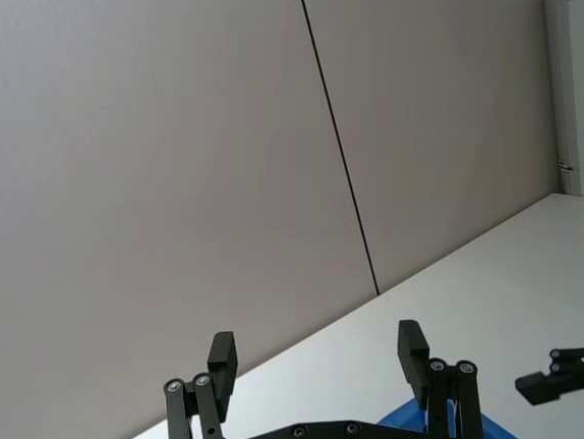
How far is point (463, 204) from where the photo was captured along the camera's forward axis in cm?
66.2

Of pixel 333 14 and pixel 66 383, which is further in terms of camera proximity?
pixel 333 14

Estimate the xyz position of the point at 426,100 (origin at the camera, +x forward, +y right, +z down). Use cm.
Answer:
(58.8, 20.1, -17.8)

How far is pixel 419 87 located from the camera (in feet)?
1.897

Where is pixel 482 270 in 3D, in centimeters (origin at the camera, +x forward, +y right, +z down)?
(59.0, 28.2, 7.5)

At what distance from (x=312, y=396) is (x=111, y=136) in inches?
14.38

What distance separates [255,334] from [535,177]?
57.9 cm

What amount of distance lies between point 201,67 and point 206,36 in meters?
0.035

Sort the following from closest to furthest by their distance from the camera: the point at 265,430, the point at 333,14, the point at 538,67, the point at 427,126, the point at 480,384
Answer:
the point at 480,384 → the point at 265,430 → the point at 333,14 → the point at 427,126 → the point at 538,67

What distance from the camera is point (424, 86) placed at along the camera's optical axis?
0.581 m

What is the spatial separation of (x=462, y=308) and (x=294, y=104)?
34.4 centimetres

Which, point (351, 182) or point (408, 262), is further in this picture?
point (408, 262)

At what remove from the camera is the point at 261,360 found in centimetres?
55.5

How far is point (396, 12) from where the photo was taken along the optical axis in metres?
0.536

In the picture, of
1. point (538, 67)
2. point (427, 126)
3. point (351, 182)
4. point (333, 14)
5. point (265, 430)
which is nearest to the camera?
point (265, 430)

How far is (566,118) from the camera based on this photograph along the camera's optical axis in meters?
0.676

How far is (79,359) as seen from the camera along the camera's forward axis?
45.7 centimetres

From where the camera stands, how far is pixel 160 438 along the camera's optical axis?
47.6cm

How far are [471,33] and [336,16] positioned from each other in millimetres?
240

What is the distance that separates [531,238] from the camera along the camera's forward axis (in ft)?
2.060

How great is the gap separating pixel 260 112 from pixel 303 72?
3.02 inches

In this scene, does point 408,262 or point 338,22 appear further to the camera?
point 408,262

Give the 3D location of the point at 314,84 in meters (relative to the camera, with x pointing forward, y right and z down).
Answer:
(0.510, 0.030, -0.174)
